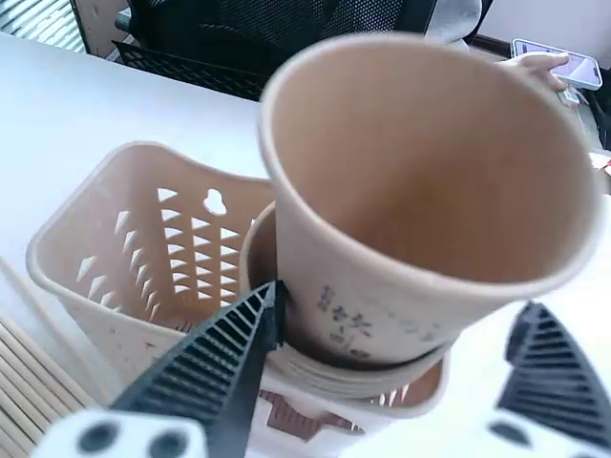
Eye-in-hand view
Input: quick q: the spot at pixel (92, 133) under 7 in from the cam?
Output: no
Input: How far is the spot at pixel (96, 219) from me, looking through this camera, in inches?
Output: 7.7 in
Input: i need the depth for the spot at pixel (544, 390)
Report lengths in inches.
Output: 3.3 in
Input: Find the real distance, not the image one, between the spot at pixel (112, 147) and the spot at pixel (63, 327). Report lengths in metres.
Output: 0.171 m
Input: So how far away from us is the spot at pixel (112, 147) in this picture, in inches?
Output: 15.5 in
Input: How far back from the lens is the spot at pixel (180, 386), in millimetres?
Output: 88 mm
